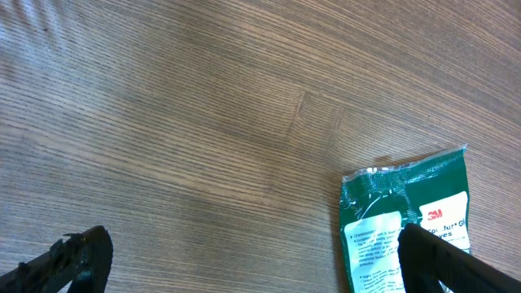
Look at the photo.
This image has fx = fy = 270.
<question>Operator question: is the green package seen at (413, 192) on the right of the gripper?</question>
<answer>yes</answer>
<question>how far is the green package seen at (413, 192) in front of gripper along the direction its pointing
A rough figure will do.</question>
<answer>11 cm</answer>
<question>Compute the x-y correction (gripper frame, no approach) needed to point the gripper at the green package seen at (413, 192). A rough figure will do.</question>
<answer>right by 13 cm / down by 6 cm</answer>
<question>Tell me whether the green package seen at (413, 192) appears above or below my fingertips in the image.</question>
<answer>above</answer>
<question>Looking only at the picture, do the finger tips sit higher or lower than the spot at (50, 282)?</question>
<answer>higher</answer>
